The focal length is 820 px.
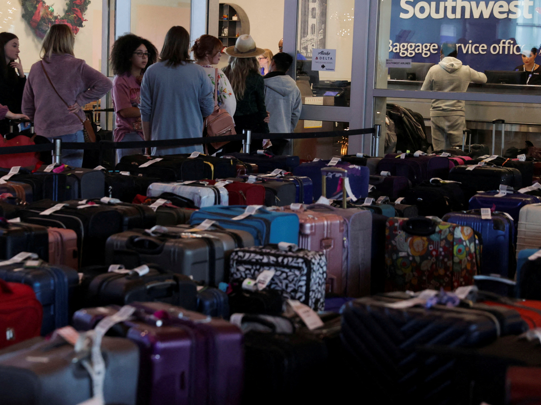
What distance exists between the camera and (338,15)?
9.35m

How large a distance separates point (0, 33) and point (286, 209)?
11.5 ft

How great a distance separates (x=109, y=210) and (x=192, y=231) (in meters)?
0.52

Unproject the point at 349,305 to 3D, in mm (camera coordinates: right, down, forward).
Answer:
(235, 306, 2439)

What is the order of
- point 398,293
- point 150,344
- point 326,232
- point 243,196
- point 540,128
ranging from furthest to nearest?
point 540,128 → point 243,196 → point 326,232 → point 398,293 → point 150,344

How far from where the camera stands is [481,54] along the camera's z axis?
28.8 ft

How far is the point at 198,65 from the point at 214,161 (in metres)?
1.08

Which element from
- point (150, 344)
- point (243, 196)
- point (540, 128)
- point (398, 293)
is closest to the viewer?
point (150, 344)

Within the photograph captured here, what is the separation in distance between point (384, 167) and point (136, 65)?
2187 mm

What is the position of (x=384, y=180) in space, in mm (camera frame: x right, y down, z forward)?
(782, -151, 5682)

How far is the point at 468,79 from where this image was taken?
880cm

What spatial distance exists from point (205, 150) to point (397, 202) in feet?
8.01

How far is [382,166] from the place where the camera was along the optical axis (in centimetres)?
630

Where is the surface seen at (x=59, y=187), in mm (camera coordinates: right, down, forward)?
(-1238, -91, 4734)

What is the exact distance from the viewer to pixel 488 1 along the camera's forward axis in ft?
28.6

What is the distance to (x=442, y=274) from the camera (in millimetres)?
4013

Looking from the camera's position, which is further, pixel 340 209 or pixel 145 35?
pixel 145 35

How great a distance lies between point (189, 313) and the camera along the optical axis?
234cm

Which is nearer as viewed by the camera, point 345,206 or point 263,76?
point 345,206

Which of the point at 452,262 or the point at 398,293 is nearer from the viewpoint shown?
the point at 398,293

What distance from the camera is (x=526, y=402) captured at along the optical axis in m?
1.71

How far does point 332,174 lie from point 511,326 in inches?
133

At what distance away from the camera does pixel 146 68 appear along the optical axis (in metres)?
6.73
